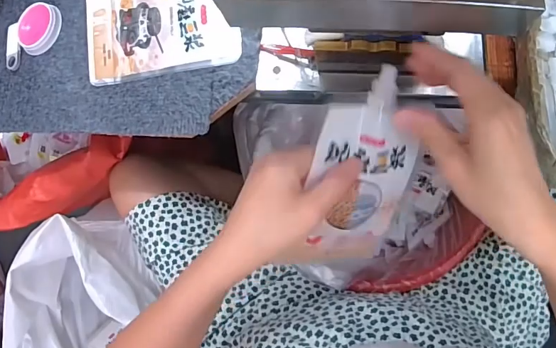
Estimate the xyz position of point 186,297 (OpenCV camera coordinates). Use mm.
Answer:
(-67, 91, 305)

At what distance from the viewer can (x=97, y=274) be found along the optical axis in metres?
0.523

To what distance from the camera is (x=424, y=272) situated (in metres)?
0.556

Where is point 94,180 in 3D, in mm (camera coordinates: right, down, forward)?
(-272, 19, 611)

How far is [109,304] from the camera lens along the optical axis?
0.513 m

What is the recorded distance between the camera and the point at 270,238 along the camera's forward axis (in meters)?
0.302

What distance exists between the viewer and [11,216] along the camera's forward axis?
0.615 metres

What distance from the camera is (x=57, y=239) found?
1.748 feet

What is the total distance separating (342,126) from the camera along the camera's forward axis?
0.314 m

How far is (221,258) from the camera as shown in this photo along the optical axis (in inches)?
11.90

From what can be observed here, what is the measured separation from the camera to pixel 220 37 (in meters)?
0.400
